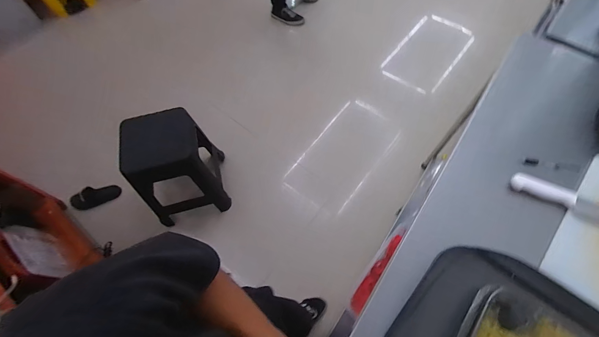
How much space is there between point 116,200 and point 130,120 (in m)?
0.525

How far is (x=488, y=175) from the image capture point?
0.685 meters

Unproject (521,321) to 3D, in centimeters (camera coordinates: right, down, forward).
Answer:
(37.7, 25.9, 49.3)

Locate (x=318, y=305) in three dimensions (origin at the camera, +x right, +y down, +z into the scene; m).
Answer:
(0.083, 0.602, 1.271)

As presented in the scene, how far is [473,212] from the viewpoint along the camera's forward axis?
0.660m

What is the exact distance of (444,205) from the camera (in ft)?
2.171

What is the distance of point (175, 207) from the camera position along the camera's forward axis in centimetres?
134.1

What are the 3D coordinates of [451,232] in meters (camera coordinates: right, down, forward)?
(0.339, 0.142, 0.644)

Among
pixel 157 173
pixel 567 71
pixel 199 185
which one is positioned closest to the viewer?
pixel 567 71

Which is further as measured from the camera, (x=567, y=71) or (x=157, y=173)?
(x=157, y=173)

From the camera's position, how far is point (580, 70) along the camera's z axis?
87.9 cm

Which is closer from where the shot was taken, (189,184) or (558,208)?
(558,208)

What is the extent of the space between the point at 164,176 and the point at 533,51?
4.503 feet

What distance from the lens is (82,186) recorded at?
1435mm

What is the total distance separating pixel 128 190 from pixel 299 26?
5.881ft

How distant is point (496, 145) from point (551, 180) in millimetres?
135

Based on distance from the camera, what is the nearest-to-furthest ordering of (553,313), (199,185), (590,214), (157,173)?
(553,313) → (590,214) → (157,173) → (199,185)

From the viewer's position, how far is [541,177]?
66.5cm

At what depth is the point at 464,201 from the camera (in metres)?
0.666

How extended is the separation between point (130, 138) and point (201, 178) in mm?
316

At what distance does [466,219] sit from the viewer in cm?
65.5

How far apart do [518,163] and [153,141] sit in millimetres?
1183

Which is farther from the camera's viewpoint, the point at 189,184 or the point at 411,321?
the point at 189,184
